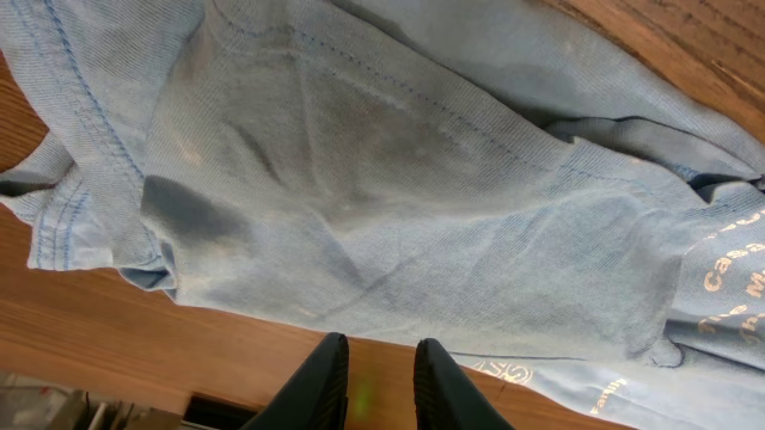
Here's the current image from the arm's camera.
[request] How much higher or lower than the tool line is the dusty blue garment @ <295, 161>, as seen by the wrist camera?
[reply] 1.3 in up relative to the gripper axis.
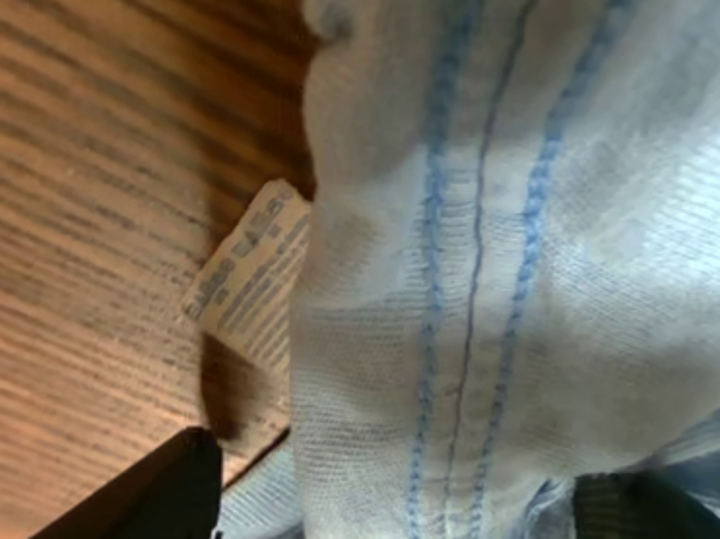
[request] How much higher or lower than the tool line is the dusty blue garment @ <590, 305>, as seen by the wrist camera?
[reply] 1.4 in up relative to the gripper axis.
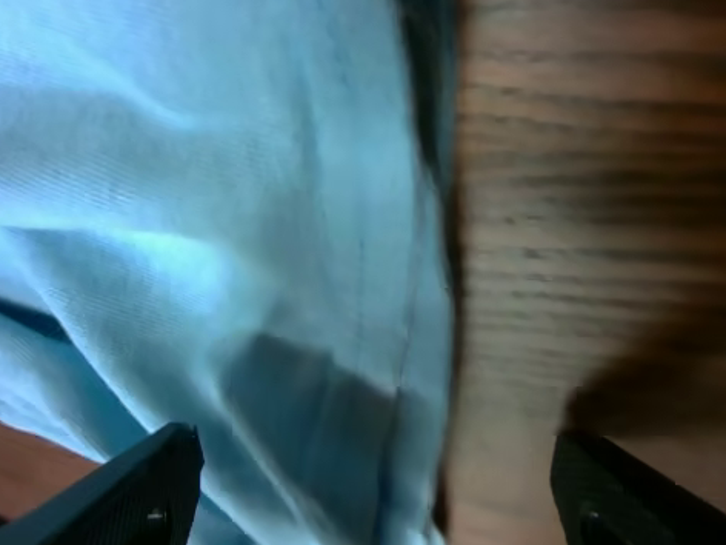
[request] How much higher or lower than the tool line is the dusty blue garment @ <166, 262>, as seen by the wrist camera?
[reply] 1.1 in up relative to the gripper axis.
